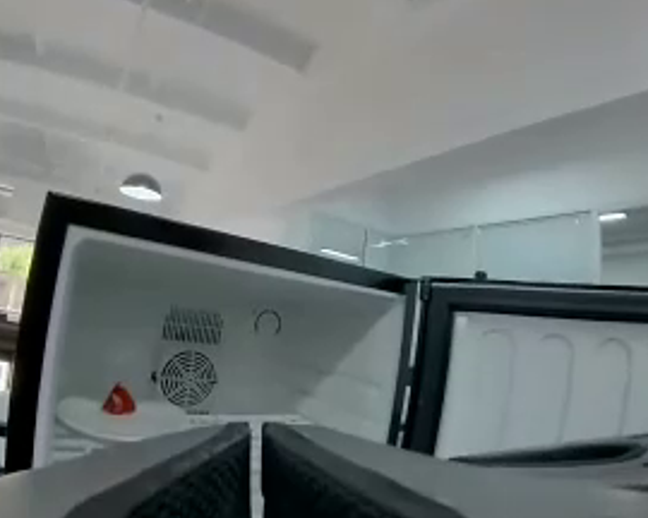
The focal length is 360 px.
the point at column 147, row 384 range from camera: 42 cm
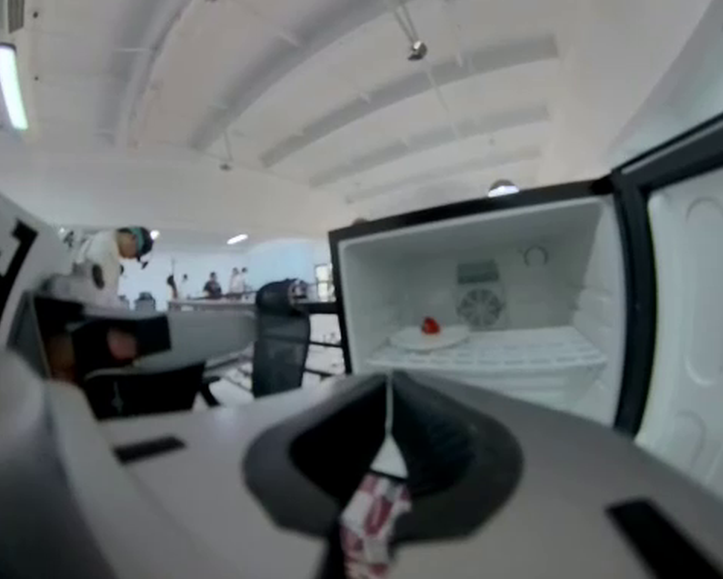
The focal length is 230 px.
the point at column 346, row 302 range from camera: 36 cm
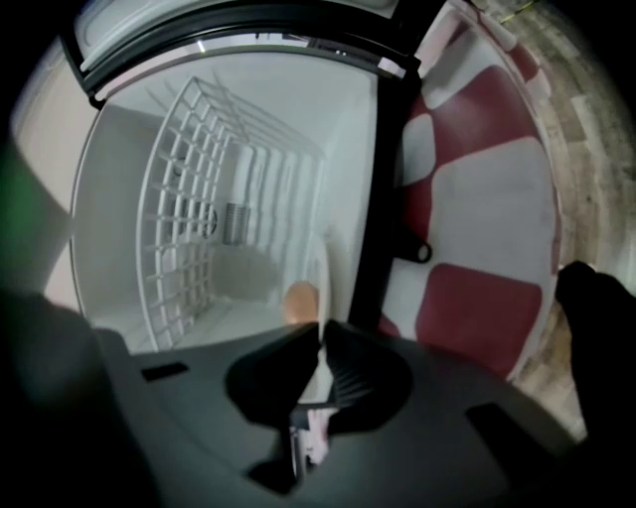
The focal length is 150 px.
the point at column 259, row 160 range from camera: 27 cm
